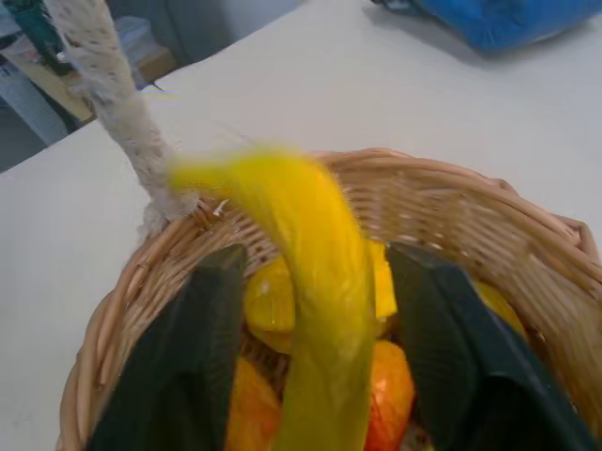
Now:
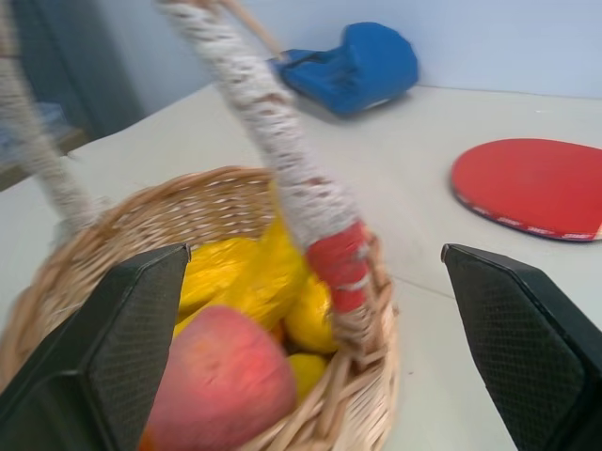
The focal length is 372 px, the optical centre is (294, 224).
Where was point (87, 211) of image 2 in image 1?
[182, 195]
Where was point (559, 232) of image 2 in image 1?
out of view
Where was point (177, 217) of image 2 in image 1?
hidden
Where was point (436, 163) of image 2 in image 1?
out of view
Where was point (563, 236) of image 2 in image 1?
out of view
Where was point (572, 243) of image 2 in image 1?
out of view
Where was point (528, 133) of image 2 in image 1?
out of view
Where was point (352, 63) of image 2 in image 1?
out of view
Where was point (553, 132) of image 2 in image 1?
out of view
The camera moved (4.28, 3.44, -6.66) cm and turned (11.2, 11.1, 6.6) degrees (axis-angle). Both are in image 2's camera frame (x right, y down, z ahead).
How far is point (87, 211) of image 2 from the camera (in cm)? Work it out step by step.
In image 1: (182, 195)
Lens distortion: small
Without the rotation = (182, 195) rotated by (-11.2, -11.1, -6.6) degrees = (98, 287)
Disparity in y = 287 - 211 = 76 px
Pixels from centre = 287 - 224 = 63 px
Depth = (focal length × move down - pixels from centre × move ahead) / disparity = (372 × 3.44 - 63 × (-6.66)) / 76 = (1279.68 - (-419.58)) / 76 = 1699.26 / 76 = 22.4 cm
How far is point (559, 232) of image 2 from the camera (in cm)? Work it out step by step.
In image 1: out of view, so can't triangulate
Estimated depth ≈ 30.0 cm
